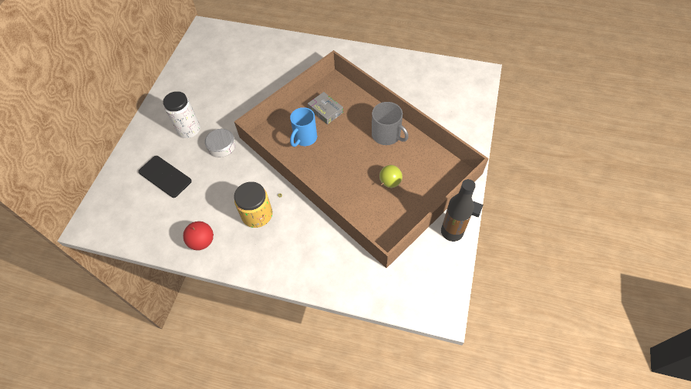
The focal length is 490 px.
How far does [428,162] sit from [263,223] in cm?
49.7

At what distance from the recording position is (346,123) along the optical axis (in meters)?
1.48

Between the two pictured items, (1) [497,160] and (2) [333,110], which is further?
(1) [497,160]

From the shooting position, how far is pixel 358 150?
1430 mm

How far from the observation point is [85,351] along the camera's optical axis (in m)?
1.96

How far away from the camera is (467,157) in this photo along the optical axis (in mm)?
1369

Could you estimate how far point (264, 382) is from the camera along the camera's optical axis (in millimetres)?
1883

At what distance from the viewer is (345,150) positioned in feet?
4.69

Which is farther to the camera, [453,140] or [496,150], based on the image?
[496,150]

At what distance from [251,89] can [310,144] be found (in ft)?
1.00

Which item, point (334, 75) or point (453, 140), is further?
point (334, 75)

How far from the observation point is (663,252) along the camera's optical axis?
6.921ft

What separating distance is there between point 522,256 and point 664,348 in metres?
0.60

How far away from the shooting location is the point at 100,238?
1308 millimetres

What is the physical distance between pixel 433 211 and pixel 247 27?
97.9cm

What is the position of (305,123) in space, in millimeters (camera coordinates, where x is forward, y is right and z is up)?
(1459, -121, 211)

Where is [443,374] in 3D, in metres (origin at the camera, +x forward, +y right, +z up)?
(1.879, 0.375, -0.693)

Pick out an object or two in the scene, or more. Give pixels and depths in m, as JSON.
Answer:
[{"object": "jar", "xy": [181, 114], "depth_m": 1.381}, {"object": "mug", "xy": [303, 132], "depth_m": 1.387}, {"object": "box", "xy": [325, 108], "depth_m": 1.480}]
